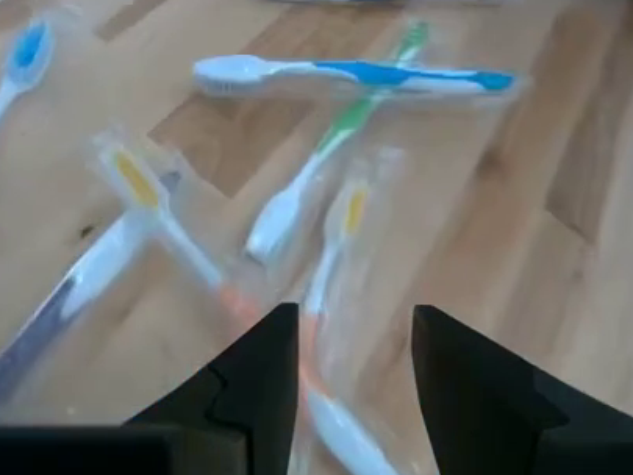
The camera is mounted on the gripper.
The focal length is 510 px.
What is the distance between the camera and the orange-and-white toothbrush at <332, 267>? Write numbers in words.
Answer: Two hundred twenty-three millimetres.
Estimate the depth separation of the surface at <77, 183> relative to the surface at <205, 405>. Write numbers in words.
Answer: One hundred thirty-five millimetres.
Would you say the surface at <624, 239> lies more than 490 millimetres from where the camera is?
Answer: No.
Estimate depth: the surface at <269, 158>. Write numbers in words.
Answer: Two hundred thirty-four millimetres.
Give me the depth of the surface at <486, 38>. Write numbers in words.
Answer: Three hundred twenty-six millimetres.
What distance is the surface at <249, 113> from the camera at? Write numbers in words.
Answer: Two hundred thirty-nine millimetres.
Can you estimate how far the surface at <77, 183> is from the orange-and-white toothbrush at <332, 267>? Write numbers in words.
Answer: One hundred ten millimetres.
